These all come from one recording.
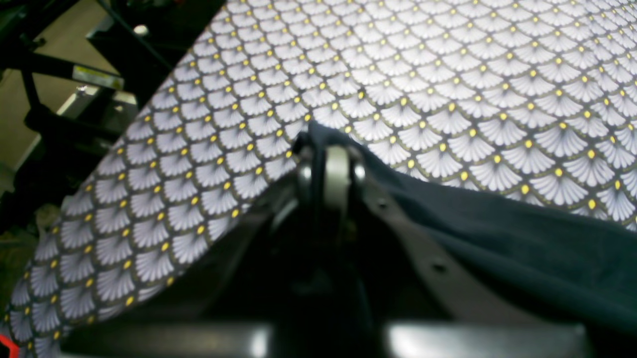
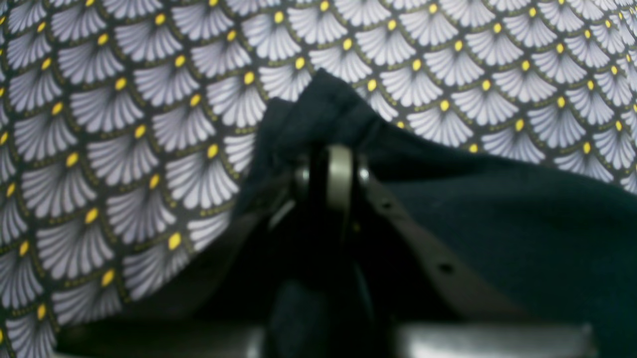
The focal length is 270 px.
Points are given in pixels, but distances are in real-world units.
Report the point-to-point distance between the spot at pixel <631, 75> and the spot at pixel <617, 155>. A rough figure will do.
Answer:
7 cm
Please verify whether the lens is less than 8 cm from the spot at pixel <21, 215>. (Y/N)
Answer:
N
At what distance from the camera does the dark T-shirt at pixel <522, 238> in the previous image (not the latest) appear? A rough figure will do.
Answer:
16 cm
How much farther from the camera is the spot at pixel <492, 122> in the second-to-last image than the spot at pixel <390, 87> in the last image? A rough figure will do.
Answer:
4 cm
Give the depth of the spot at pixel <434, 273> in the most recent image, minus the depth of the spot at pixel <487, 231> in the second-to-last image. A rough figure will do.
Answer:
-10 cm
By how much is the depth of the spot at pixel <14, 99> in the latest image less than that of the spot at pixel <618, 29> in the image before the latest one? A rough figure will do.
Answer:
8 cm
